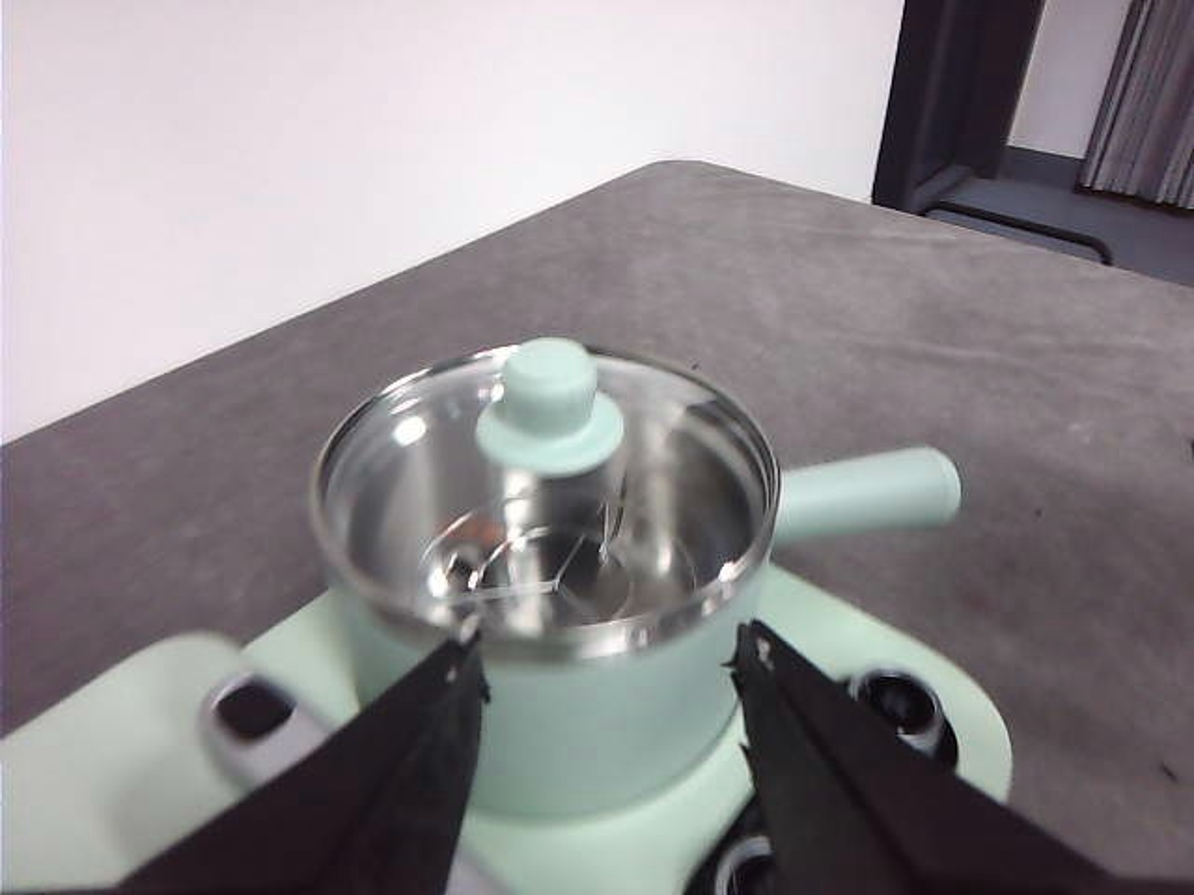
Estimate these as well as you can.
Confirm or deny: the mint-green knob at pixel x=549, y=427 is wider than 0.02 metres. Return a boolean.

True

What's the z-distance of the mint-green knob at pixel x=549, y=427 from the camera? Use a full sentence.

The distance between the lens and the mint-green knob at pixel x=549, y=427 is 0.273 metres.

